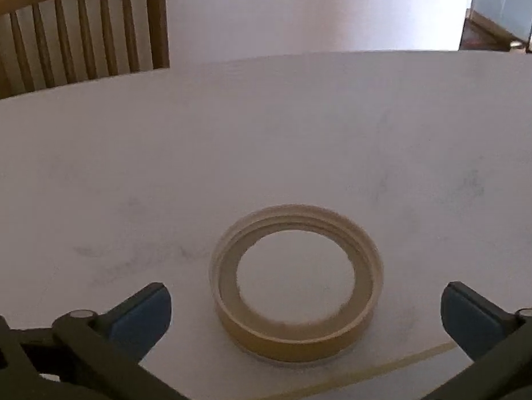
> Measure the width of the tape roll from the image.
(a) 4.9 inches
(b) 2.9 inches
(b)
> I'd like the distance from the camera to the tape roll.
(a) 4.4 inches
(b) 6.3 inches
(b)
